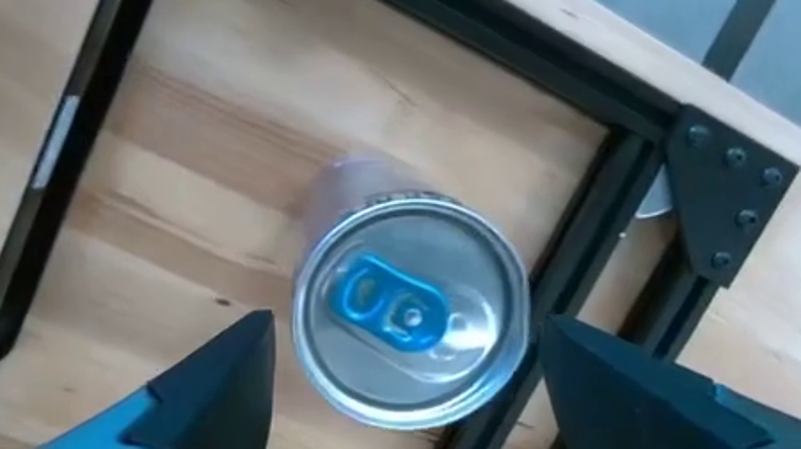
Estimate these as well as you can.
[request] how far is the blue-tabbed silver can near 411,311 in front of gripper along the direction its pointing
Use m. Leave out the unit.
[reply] 0.015
